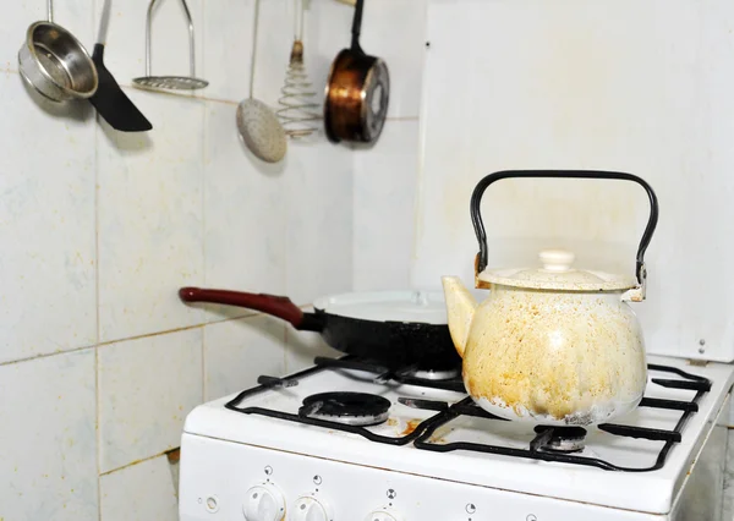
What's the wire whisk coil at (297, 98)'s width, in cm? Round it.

To fit around the wire whisk coil at (297, 98), the fingers should spread 5 cm.

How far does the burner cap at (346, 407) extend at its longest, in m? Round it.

Judging from the image, the burner cap at (346, 407) is about 0.09 m long.

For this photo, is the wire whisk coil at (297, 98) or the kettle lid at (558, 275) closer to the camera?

Looking at the wire whisk coil at (297, 98) and the kettle lid at (558, 275), the camera sits closer to the kettle lid.

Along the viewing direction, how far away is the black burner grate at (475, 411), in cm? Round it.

In camera coordinates, the black burner grate at (475, 411) has a depth of 130 cm.

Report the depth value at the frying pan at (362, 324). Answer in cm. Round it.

The z-distance from the camera to the frying pan at (362, 324) is 148 cm.

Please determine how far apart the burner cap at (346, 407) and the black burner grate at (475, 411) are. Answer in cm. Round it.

The distance from the burner cap at (346, 407) to the black burner grate at (475, 411) is 14 cm.

